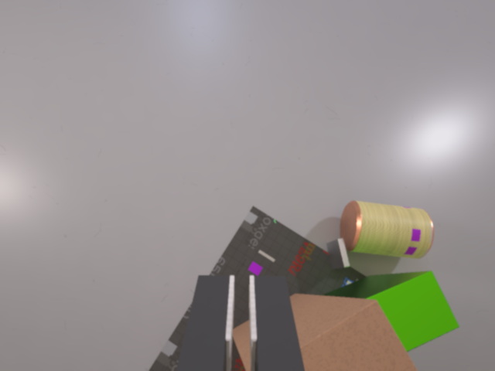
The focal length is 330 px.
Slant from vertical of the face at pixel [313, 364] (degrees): 90 degrees
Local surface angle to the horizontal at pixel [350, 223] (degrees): 90 degrees
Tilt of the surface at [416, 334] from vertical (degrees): 90 degrees
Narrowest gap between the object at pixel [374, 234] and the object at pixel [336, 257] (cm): 0.9 cm
